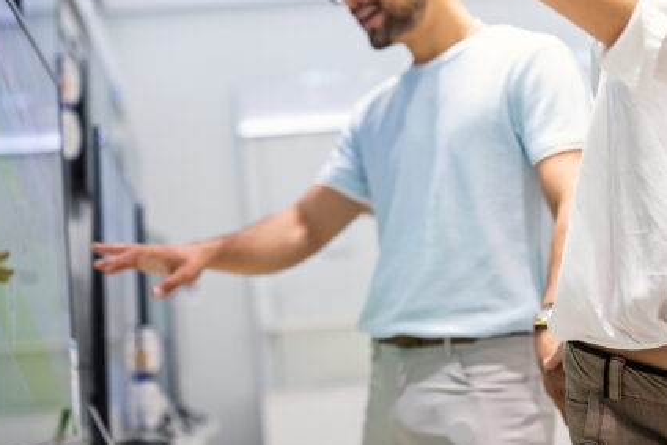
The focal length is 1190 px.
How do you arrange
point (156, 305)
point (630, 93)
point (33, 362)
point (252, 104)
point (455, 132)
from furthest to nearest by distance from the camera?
1. point (252, 104)
2. point (156, 305)
3. point (455, 132)
4. point (33, 362)
5. point (630, 93)

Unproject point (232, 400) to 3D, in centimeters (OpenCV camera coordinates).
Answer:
(-58, 101, 690)

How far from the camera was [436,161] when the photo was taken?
2.03 meters

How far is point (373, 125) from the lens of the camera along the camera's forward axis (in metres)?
2.24

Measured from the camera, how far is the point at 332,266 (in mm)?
6373

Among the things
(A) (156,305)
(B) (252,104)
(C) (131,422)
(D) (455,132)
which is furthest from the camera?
(B) (252,104)

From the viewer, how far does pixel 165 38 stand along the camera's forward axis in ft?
23.6

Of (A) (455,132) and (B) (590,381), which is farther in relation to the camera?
(A) (455,132)

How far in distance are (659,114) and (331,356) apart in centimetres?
511

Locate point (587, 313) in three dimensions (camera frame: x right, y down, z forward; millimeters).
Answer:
(257, 92, 1216)

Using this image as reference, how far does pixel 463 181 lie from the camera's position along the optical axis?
78.8 inches

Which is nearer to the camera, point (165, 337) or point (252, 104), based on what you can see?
point (165, 337)

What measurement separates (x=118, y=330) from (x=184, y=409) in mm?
2192

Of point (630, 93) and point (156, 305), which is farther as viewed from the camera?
point (156, 305)

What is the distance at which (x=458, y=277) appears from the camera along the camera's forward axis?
76.6 inches

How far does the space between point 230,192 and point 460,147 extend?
16.7ft

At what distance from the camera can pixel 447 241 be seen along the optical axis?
1.98m

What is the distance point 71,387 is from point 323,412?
384cm

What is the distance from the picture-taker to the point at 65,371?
2.00 m

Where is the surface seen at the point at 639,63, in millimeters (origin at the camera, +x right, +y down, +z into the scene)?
(249, -129, 966)

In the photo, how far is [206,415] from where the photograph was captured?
260 inches

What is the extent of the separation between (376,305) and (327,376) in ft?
13.7

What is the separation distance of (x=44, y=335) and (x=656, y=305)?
991mm
